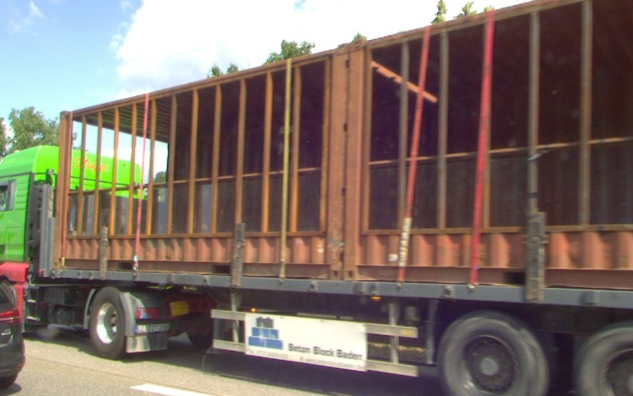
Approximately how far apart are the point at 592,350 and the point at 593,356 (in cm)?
7

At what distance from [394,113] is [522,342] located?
4675 mm

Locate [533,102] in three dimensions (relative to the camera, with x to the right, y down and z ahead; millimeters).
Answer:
(2881, -1214, 7808)

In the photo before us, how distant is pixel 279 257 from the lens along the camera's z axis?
712 cm

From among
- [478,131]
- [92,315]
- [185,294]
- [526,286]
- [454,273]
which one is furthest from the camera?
[92,315]

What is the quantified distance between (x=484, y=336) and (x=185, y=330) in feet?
17.0

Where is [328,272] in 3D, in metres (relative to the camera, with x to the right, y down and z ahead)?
(0.15, 0.82, 6.66)

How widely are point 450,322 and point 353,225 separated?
1501 mm

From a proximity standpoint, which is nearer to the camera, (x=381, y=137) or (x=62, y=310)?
(x=381, y=137)

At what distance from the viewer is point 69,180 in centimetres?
1009

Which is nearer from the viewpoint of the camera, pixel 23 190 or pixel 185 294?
pixel 185 294

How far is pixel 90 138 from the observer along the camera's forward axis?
9.82m

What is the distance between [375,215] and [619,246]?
8.04 ft

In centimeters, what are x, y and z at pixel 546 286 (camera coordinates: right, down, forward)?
(202, 74, 504)

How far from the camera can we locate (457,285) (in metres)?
5.58

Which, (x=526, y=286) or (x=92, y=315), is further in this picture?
(x=92, y=315)

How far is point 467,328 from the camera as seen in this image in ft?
19.6

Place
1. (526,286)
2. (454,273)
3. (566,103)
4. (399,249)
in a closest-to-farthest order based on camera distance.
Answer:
(526,286) < (454,273) < (399,249) < (566,103)

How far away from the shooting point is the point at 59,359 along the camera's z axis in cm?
875

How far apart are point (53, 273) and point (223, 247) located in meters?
4.05

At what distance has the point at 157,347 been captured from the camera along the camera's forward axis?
8.61 meters

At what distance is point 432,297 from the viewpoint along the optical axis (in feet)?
19.0

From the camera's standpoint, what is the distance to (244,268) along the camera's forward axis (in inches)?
294
